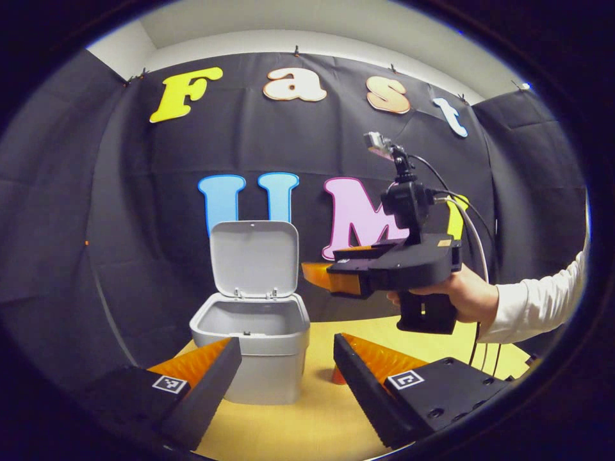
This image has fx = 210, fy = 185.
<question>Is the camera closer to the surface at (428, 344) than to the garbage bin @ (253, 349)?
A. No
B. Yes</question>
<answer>A.</answer>
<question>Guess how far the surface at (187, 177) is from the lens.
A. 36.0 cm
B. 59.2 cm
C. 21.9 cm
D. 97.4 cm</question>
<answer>B.</answer>
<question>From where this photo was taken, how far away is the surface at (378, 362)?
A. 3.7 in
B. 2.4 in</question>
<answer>A.</answer>
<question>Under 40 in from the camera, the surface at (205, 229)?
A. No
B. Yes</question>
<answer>B.</answer>
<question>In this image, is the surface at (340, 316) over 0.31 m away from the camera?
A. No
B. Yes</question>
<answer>B.</answer>
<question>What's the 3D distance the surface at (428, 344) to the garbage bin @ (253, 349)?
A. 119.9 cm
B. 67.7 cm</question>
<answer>B.</answer>
